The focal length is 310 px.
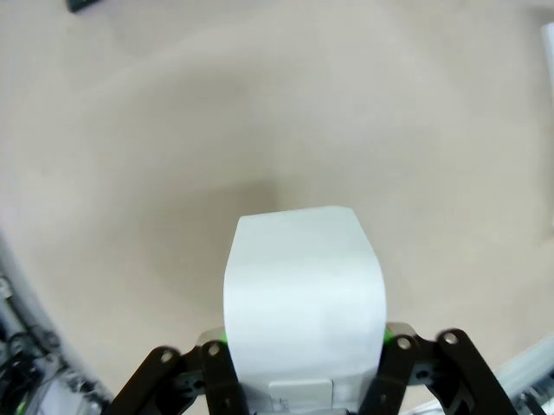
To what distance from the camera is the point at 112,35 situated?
0.483 feet

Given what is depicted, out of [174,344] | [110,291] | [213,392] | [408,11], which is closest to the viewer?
[213,392]

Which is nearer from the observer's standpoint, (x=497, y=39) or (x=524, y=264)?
(x=497, y=39)

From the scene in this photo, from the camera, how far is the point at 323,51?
16.2cm

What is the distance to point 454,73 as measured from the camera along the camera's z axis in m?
0.170

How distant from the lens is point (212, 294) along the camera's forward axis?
0.217 meters

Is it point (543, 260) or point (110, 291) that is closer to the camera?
point (110, 291)

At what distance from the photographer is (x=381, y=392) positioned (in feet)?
0.241

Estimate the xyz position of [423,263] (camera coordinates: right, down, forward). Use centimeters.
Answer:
(11.3, 3.9, 22.3)

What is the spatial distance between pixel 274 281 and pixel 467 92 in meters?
0.187

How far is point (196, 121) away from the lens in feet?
0.566

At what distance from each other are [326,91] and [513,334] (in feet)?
1.139

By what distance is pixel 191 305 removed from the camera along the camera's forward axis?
0.722 ft

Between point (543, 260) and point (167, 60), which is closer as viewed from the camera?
point (167, 60)

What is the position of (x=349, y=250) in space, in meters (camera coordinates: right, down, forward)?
(0.022, 0.011, 0.093)

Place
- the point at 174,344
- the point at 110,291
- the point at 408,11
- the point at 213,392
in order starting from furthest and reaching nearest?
the point at 174,344, the point at 110,291, the point at 408,11, the point at 213,392

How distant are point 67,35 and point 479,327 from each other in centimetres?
42.5

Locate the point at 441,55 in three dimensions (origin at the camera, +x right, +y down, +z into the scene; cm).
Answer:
(10.5, -10.1, 16.5)

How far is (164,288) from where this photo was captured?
213mm

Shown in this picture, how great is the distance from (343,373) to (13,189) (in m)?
0.245

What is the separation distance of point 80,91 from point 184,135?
76 mm

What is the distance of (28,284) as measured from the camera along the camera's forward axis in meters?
0.204

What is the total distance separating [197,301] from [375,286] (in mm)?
166
